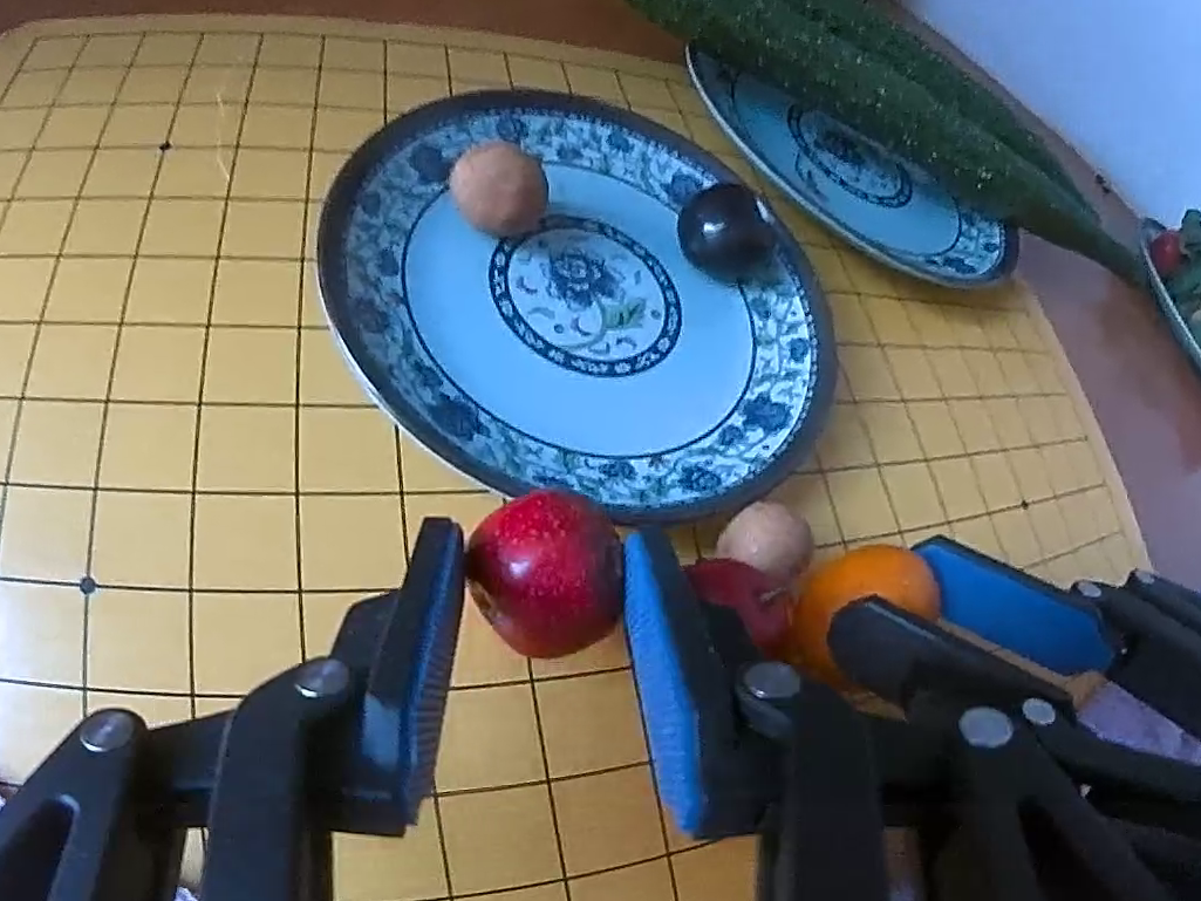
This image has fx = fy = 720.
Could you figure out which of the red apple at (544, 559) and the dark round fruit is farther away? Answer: the dark round fruit
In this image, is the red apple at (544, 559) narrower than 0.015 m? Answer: no
